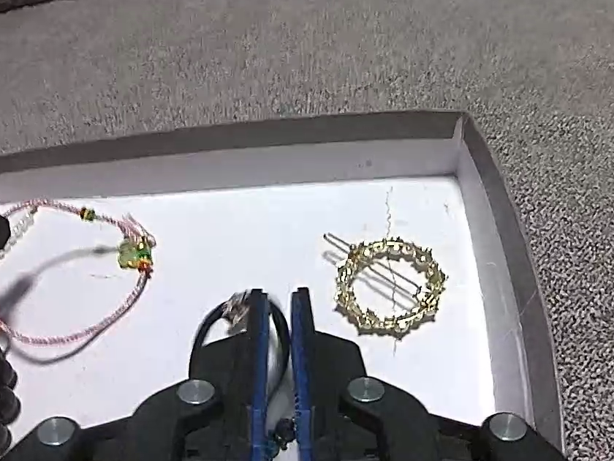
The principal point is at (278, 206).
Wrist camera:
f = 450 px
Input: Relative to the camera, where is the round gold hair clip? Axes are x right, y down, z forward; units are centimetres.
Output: (4.6, 2.1, 17.5)
